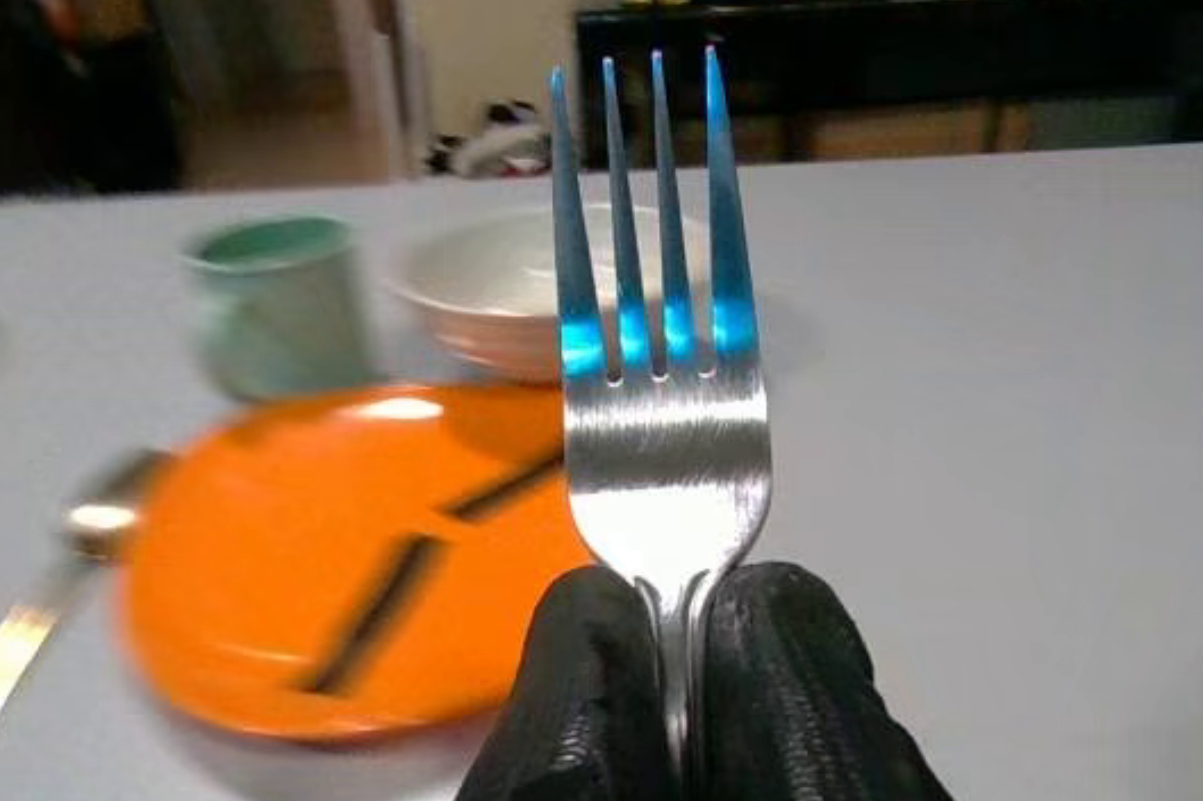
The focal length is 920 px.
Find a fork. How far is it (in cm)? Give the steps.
Location: (665, 417)
Endpoints: (566, 439), (767, 425)
Size in the image = √((767 − 566)² + (439 − 425)²) = 201 px
Physical size ≈ 2.5 cm
Depth = focal length × physical size ÷ size in the image = 920 × 2.5 ÷ 201 = 11.4 cm
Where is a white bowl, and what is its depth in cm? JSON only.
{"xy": [478, 281], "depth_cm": 49.7}
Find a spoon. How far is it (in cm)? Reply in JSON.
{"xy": [98, 522], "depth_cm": 36.3}
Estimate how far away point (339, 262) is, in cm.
43.7
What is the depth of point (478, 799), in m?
0.066
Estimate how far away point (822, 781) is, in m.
0.064
